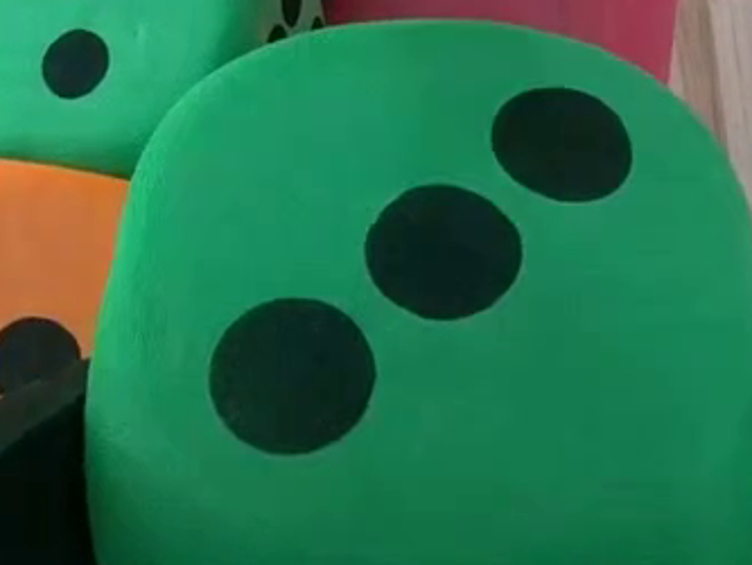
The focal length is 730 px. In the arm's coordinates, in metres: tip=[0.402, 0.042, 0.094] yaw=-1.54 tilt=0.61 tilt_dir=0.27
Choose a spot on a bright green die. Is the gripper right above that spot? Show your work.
Bright green die: pixel (439, 322)
Spot straight below the gripper: (421, 366)
Error right in the picture ≈ 0.005 m
Error up in the picture ≈ 0.002 m
Picture right, in the arm's axes = (cos(yaw), sin(yaw)) = (cos(-1.54), sin(-1.54)) = (0.031, -1.000)
Picture up, in the arm's axes = (-sin(yaw), cos(yaw)) = (1.000, 0.031)
Move = error right · picture right + error up · picture up = 0.005 · (0.031, -1.000) + 0.002 · (1.000, 0.031) = (0.002, -0.005) m
Target = tip + move = (0.402, 0.042) + (0.002, -0.005) = (0.404, 0.037) m
Distance to move = √(0.002² + (-0.005)²) = 0.005 m
Lined up (within 0.02 m)? 0.005 < 0.02, so yes
